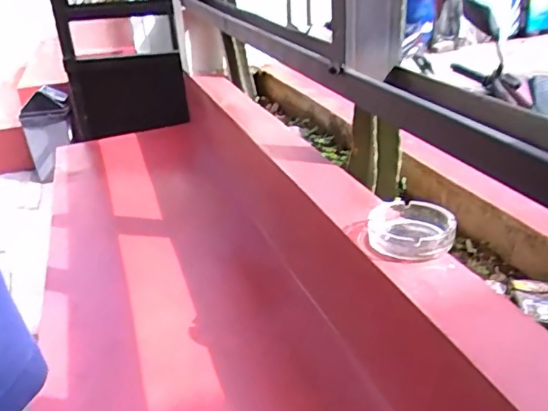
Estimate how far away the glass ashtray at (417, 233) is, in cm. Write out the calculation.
Edges: (366, 229), (456, 229)
True span: about 11.6 cm
Span in pixels = 456 - 366 = 90 px
Focal length: about 510 px
Distance = focal length * true span / span in pixels = 510 * 11.6 / 90 = 65.7 cm
